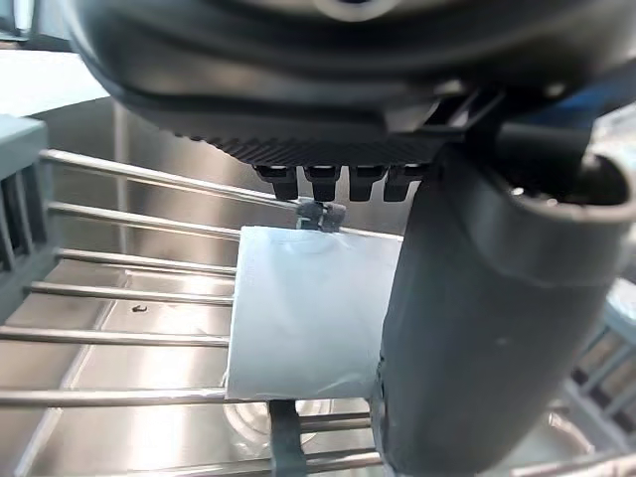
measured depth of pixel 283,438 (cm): 9.5
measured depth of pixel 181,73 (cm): 4.6
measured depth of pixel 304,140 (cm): 6.2
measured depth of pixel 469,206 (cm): 4.9
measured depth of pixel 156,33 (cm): 4.2
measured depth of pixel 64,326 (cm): 19.7
